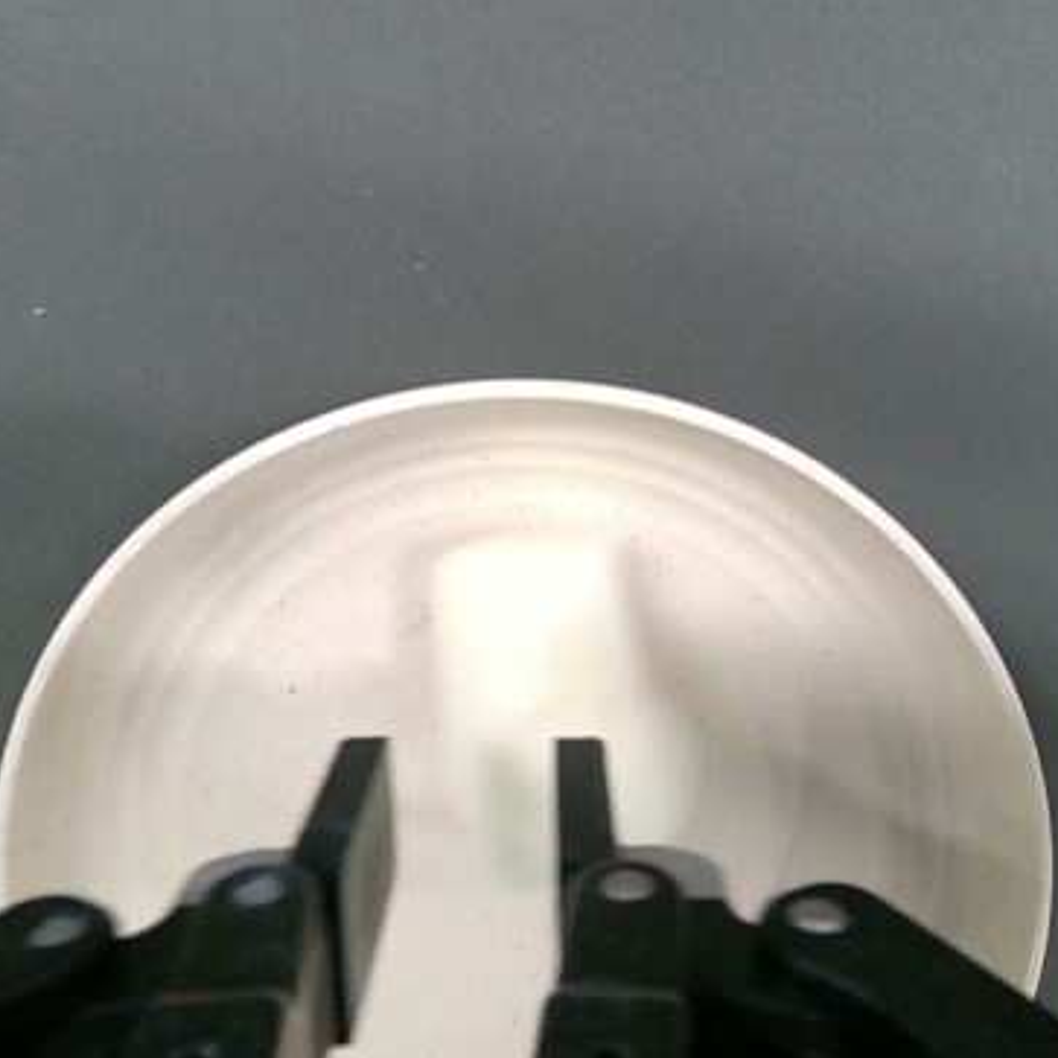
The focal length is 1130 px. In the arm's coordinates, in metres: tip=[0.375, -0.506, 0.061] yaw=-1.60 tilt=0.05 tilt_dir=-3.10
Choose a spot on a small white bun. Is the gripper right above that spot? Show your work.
Small white bun: pixel (531, 616)
Where the gripper would land: (492, 698)
Gap right in the image ≈ 0.008 m
Gap up in the image ≈ 0.017 m
Image right, in the arm's axes = (cos(yaw), sin(yaw)) = (cos(-1.60), sin(-1.60)) = (-0.029, -1.000)
Image up, in the arm's axes = (-sin(yaw), cos(yaw)) = (1.000, -0.029)
Move = gap right * image right + gap up * image up = 0.008 * (-0.029, -1.000) + 0.017 * (1.000, -0.029) = (0.017, -0.008) m
Goal = tip + move = (0.375, -0.506) + (0.017, -0.008) = (0.392, -0.514) m
Distance to move = sqrt(0.017^2 + (-0.008)^2) = 0.019 m
Lined up (within 0.02 m)? 0.019 < 0.02, so yes
